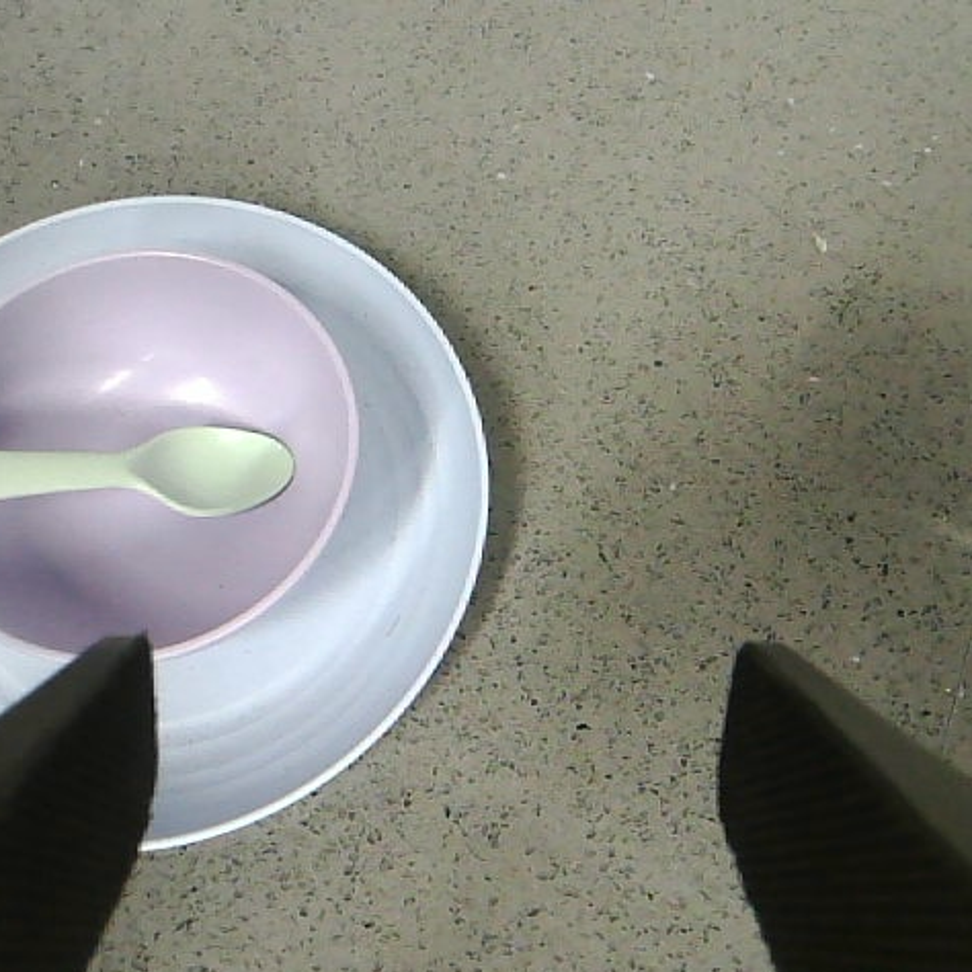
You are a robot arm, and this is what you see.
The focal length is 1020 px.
### Is the plate located at [273, 706] sitting left or right of the fingertips?
left

### What is the distance that the fingertips are from the bowl located at [132, 347]? Round it.
~0.26 metres

### What's the distance from my viewpoint to the plate located at [273, 706]? Round it.
~0.32 metres

